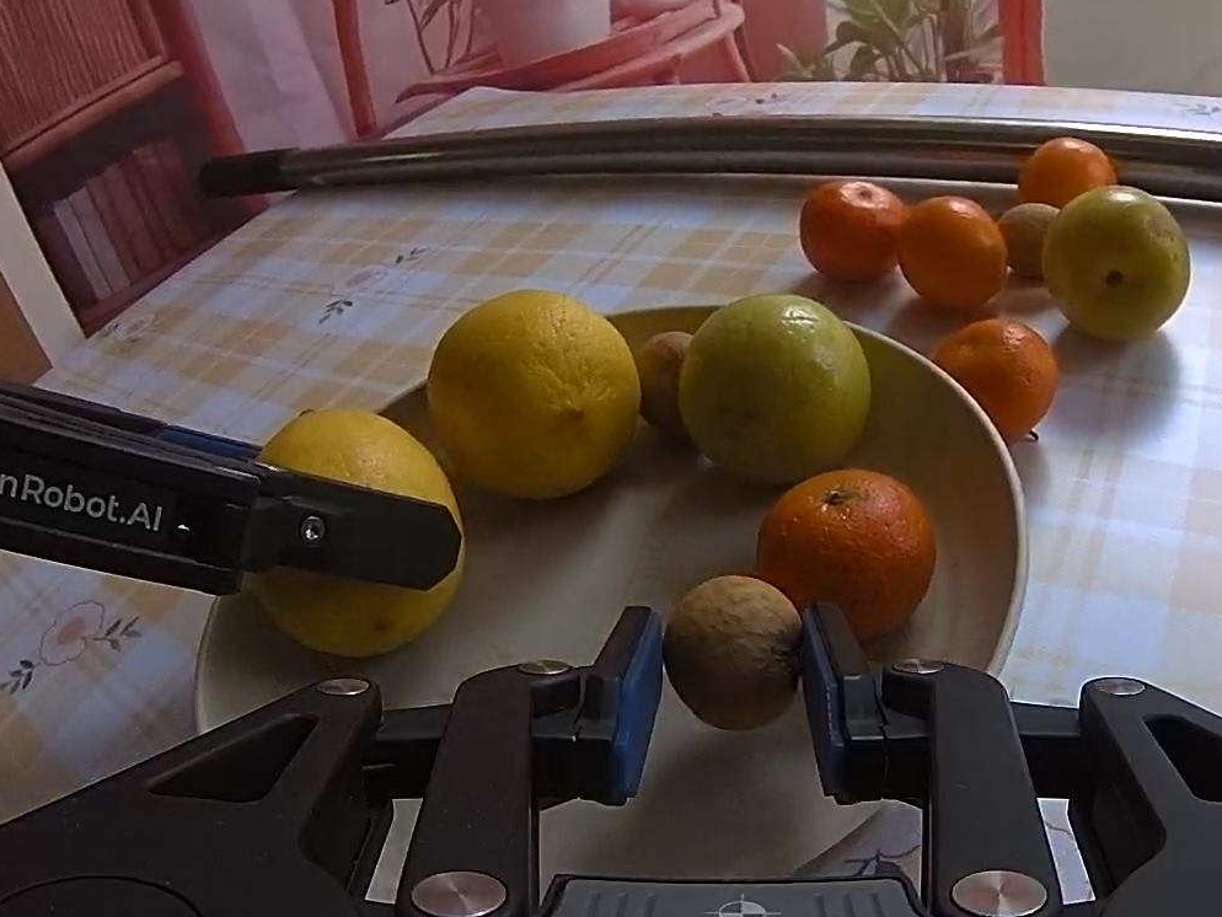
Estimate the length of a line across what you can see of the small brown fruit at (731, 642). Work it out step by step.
Physical size ≈ 2.3 cm
Opposite edges: (727, 728), (735, 576)
Size in the image = √((735 − 727)² + (728 − 576)²) = 152 px
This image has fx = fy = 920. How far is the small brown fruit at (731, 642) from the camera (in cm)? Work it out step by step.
Distance from the camera = focal length × physical size / size in the image = 920 × 2.3 / 152 = 13.9 cm
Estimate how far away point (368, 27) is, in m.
0.72
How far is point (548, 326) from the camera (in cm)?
22.6
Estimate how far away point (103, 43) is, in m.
0.58
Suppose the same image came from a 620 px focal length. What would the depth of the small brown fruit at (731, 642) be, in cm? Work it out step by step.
Distance from the camera = focal length × physical size / size in the image = 620 × 2.3 / 152 = 9.4 cm
